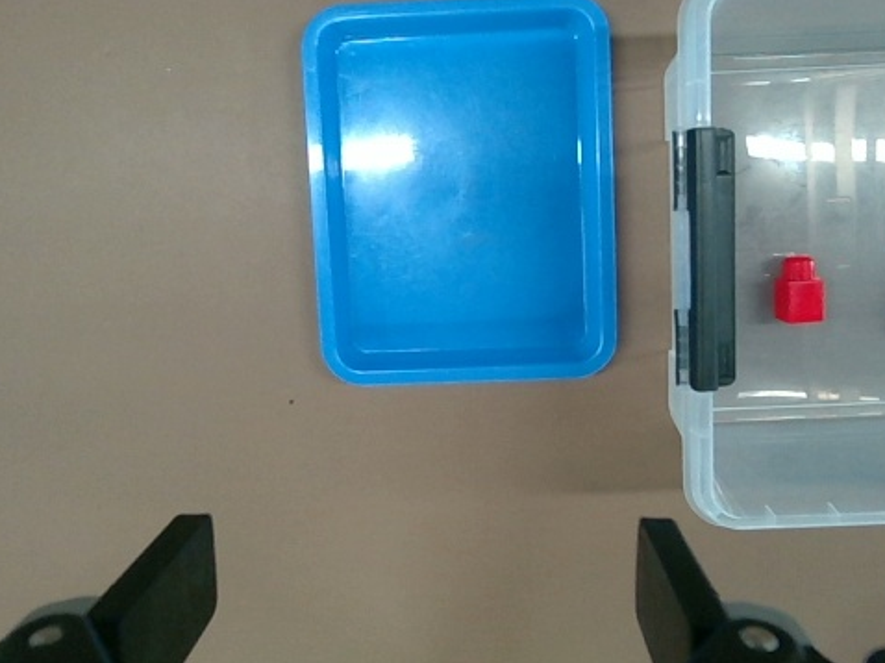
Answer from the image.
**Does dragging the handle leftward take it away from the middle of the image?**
No.

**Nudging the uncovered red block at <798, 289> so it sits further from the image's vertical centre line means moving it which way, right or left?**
Right.

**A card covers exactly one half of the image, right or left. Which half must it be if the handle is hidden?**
Right.

